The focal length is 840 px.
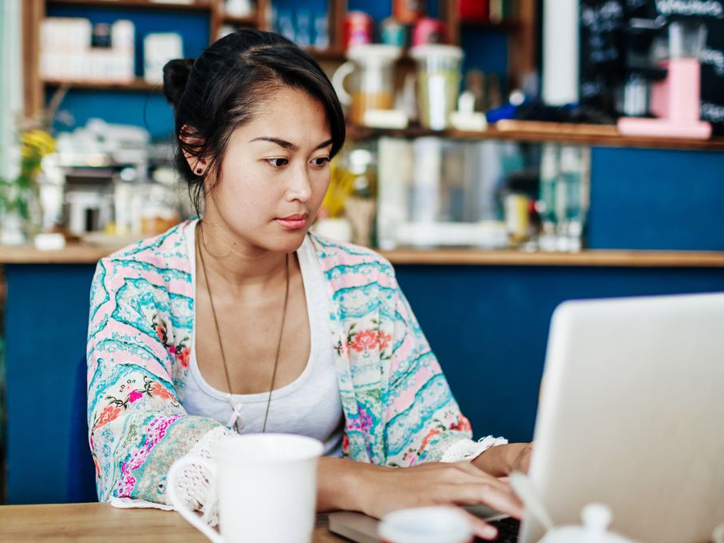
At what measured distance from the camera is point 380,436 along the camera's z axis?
143cm

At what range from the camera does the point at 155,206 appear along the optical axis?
10.6ft

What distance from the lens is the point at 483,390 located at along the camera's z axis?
2807 millimetres

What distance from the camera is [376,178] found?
2805 mm

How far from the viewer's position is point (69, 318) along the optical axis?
96.3 inches

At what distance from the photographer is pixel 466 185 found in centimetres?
292

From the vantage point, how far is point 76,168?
3.39 meters

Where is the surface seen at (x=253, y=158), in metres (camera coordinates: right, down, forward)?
(-0.17, -0.18, 1.31)

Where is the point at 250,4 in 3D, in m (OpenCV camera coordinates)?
(-0.62, -1.49, 4.70)

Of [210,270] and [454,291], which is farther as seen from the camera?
[454,291]

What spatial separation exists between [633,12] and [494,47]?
5.85ft

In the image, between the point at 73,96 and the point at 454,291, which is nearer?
the point at 454,291

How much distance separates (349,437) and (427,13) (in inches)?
163

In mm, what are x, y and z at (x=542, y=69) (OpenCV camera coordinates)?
(1030, -1154, 4887)

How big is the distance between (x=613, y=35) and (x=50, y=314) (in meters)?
2.49

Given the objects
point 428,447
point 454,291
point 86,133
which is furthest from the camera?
point 86,133

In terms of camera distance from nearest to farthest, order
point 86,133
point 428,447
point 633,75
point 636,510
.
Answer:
point 636,510 → point 428,447 → point 633,75 → point 86,133

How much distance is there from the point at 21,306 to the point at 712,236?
2.34 meters

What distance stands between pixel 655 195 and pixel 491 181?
0.58 metres

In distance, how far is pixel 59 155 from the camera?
357 cm

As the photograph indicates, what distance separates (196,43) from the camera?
4.79 m

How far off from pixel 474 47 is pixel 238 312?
13.5 feet

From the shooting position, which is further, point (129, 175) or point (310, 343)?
point (129, 175)
